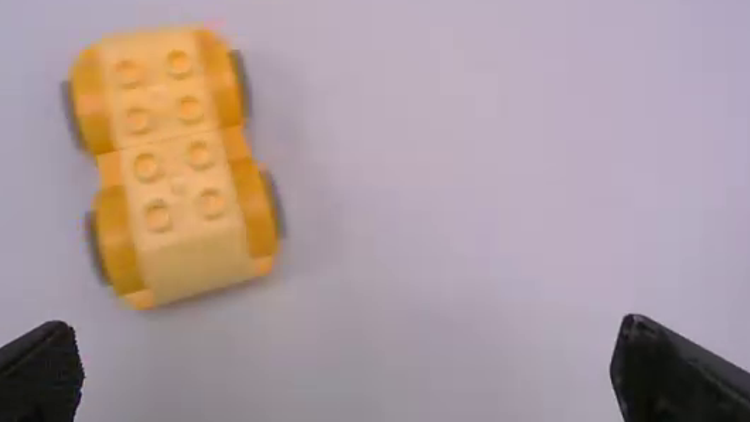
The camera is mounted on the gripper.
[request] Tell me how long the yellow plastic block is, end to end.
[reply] Approximately 3.4 in.
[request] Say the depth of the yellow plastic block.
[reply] Approximately 6.6 in.
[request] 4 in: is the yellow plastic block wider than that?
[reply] No.
